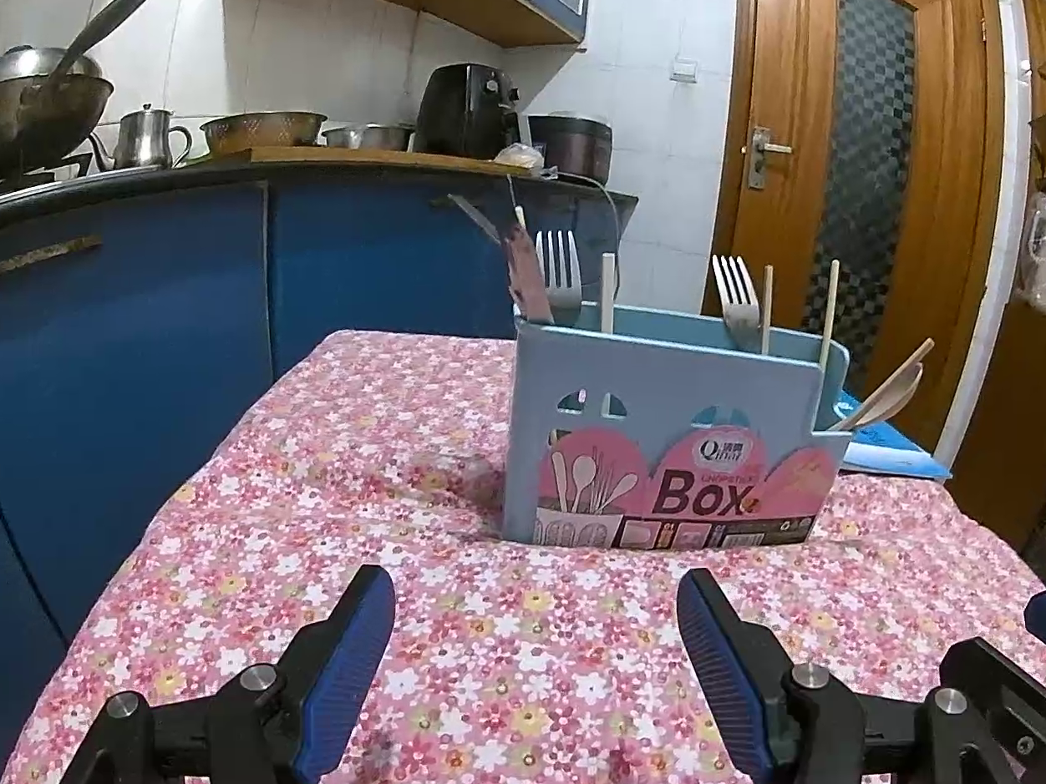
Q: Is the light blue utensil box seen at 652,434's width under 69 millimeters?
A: no
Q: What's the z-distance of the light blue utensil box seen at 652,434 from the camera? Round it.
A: 0.23 meters
